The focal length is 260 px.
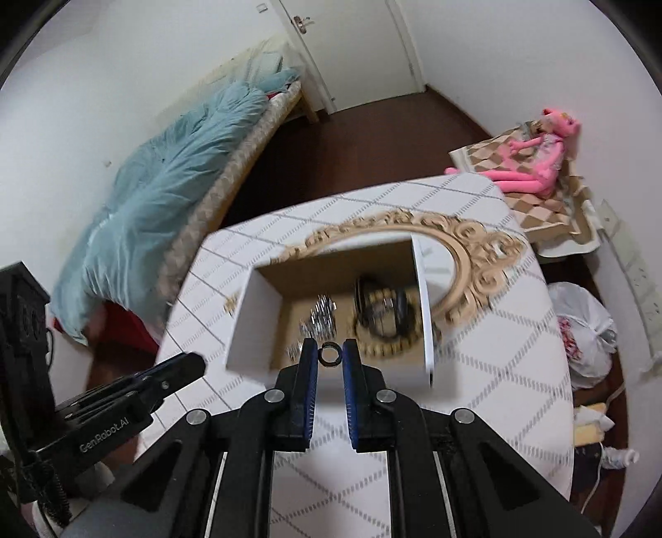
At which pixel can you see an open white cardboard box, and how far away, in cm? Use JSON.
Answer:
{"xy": [244, 327], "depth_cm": 24.8}

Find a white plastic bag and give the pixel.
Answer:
(584, 331)

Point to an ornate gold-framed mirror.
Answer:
[468, 248]

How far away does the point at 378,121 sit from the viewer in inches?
62.16

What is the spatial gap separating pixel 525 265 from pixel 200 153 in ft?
2.887

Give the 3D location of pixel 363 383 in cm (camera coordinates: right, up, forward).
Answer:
(1.3, -3.8, 8.8)

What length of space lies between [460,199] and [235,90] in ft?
5.290

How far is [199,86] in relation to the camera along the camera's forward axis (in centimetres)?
158.1

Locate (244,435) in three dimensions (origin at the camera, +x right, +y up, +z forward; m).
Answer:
(-0.024, -0.044, 0.060)

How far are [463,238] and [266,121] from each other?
46.53 inches

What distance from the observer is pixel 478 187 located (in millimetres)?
311

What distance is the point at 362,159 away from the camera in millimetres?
1313

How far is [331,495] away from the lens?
0.174 metres

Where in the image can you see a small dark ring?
(330, 353)

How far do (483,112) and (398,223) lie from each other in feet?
3.979

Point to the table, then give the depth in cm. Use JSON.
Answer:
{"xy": [497, 373], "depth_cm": 18.4}

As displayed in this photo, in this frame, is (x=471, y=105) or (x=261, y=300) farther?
(x=471, y=105)

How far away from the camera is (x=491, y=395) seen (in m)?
0.176

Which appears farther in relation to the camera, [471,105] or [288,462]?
[471,105]

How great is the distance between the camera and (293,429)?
69mm

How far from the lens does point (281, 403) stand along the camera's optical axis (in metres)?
0.077

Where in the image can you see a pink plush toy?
(538, 157)

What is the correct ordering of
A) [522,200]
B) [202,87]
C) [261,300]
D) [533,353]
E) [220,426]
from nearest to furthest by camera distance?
[220,426], [533,353], [261,300], [522,200], [202,87]
